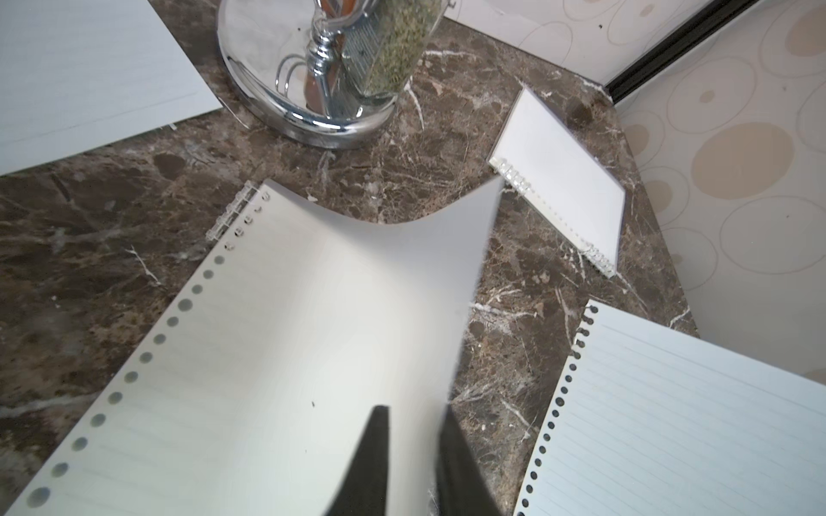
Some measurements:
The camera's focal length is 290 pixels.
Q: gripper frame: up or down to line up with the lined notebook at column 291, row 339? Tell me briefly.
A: It's down in the gripper's frame.
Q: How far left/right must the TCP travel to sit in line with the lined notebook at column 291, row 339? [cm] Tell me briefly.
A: Around 7.5 centimeters left.
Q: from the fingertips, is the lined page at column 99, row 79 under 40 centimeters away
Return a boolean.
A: true
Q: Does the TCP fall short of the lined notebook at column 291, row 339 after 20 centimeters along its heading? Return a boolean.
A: false
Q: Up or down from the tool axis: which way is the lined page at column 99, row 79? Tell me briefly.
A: It's up.
